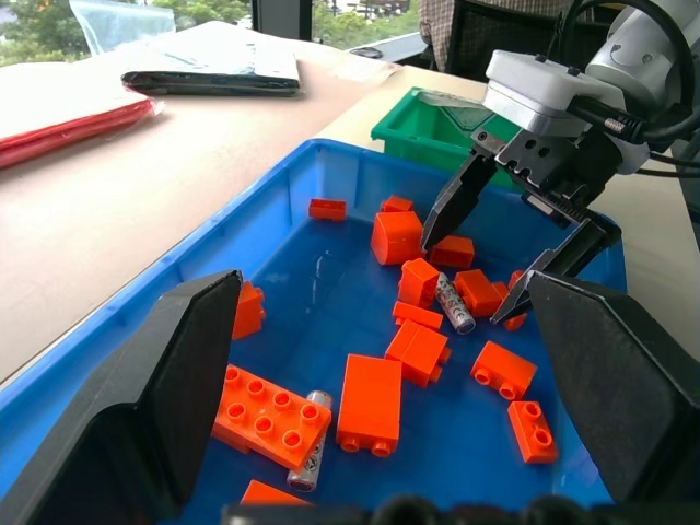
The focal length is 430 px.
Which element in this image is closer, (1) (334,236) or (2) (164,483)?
(2) (164,483)

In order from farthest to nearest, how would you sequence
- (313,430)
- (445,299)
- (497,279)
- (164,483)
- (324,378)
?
(497,279)
(445,299)
(324,378)
(313,430)
(164,483)

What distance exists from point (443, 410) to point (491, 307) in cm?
7.5

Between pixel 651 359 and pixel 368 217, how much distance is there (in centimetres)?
28.0

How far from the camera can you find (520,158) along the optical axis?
0.764 feet

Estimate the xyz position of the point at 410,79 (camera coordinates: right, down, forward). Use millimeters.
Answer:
(91, -281, 638)

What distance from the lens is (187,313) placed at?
0.073 metres

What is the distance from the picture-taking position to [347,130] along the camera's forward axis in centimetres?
47.4

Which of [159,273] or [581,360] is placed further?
[159,273]

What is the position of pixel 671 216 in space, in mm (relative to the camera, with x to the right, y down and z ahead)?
(305, -47, 398)

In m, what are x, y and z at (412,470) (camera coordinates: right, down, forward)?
(0.029, 0.094, 0.193)

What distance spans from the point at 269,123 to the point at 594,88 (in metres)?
0.362

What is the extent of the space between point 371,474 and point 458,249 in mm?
161

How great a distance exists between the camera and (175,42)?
0.570 meters

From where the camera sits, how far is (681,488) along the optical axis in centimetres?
6.0

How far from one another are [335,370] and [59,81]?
17.43 inches

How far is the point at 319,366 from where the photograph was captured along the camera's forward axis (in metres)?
0.230

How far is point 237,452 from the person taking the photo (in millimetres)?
191

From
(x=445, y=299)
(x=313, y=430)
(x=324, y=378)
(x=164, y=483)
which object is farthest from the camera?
(x=445, y=299)

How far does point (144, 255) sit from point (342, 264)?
0.444 feet

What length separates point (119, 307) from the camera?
17.8 centimetres

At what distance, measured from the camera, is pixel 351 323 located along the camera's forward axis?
0.256 m

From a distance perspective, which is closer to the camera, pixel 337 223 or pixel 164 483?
pixel 164 483
